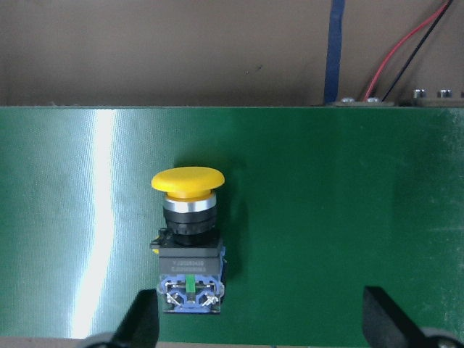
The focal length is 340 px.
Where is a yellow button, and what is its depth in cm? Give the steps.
Position in the image: (184, 183)
Opposite edges: (151, 183), (223, 183)
Size in pixels = 223 - 151 = 72 px
Physical size: about 3.7 cm
Depth = focal length * physical size / size in pixels = 340 * 3.7 / 72 = 17.5 cm
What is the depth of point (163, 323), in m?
0.21
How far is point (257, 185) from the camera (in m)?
0.20
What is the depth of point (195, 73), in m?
0.26
